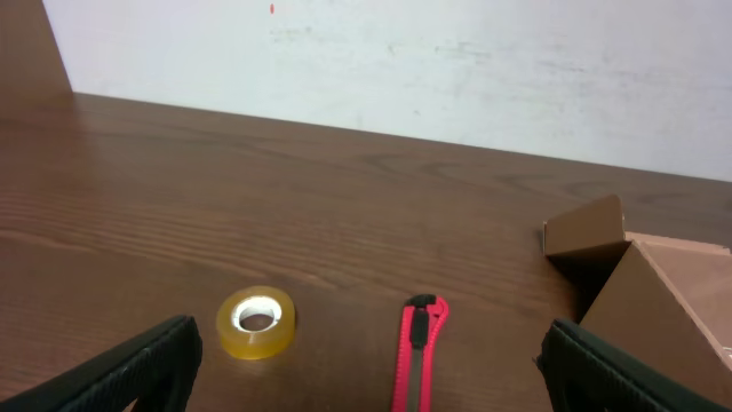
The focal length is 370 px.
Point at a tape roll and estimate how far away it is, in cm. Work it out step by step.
Location: (260, 299)
Edges: (216, 322), (294, 322)
Apparent size = 294 - 216 = 78 px
Physical size ≈ 5.6 cm
Distance = focal length · physical size / apparent size = 370 · 5.6 / 78 = 26.6 cm
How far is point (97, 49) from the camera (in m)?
0.60
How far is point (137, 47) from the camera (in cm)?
58.7
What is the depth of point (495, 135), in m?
0.59
